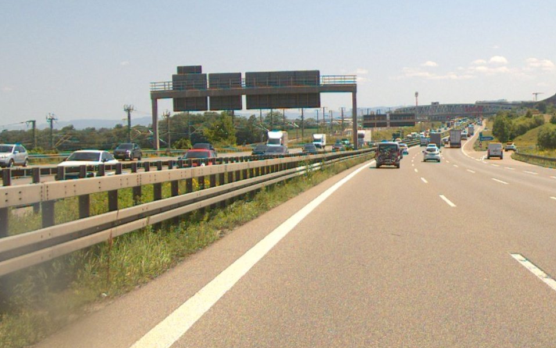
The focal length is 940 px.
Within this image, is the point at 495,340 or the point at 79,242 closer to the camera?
the point at 495,340

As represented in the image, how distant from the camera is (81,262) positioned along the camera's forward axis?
1101cm

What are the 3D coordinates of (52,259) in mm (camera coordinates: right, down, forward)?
(-2193, 796, 9572)

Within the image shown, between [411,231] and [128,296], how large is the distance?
28.8 ft

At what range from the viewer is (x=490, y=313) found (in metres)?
8.98

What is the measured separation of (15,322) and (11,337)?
2.65 ft

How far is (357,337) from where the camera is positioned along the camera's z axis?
7878mm

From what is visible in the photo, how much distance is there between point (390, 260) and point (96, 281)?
454 centimetres

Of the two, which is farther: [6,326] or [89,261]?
[89,261]

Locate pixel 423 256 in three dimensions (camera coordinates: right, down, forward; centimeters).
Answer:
(216, 117, 1383)

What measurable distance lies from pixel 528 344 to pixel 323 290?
335 cm

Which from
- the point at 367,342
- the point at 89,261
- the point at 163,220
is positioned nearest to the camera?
the point at 367,342

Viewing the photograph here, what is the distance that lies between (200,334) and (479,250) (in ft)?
24.9

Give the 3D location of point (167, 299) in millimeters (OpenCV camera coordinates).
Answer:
(-1124, 1227, 9909)

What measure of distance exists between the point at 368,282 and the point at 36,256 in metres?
3.89

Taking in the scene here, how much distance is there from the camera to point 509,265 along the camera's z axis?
12.7 m

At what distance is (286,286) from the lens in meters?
10.8

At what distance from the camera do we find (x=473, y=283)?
10.9 meters

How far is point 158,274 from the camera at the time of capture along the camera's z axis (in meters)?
11.8

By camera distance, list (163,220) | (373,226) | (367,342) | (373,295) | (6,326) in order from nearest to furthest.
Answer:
(367,342)
(6,326)
(373,295)
(163,220)
(373,226)

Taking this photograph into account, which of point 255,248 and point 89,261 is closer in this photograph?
point 89,261

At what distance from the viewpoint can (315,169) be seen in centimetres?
4614

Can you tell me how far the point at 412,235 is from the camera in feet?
56.4
